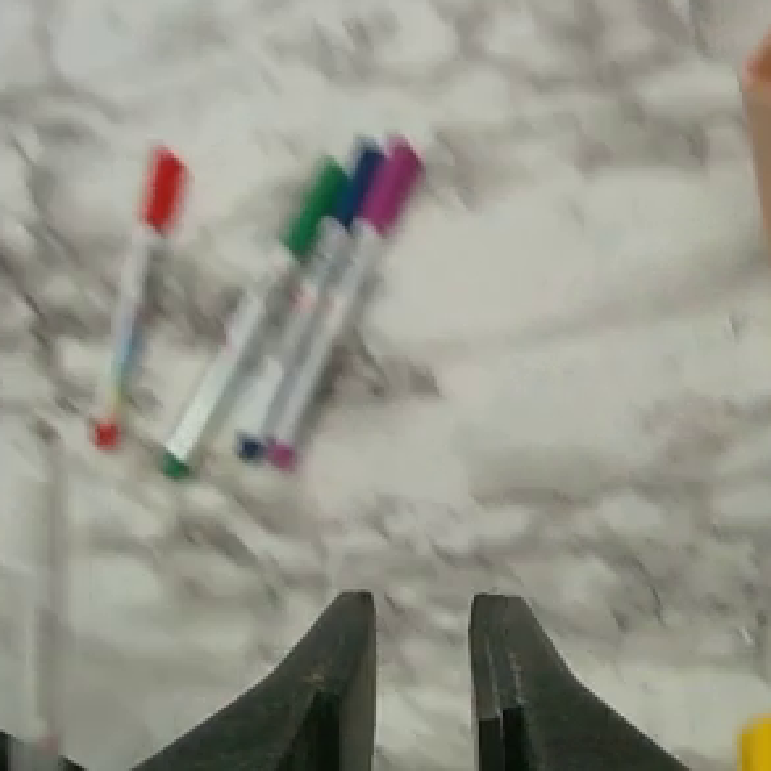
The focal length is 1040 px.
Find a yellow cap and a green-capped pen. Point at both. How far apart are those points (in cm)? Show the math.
Yellow cap: pixel (769, 738), depth ≈ 27.8 cm
Green-capped pen: pixel (261, 303), depth ≈ 40.1 cm
Offset across the image ≈ 21.2 cm
Depth offset = 40.1 - 27.8 = 12.3 cm
Total distance = √(offset across the image² + depth offset²) = √(21.2² + 12.3²) = 24.5 cm
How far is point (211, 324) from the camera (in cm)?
41.8
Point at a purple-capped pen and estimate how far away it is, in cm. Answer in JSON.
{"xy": [390, 193], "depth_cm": 40.2}
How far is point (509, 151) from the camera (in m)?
0.402
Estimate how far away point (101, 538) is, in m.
0.395
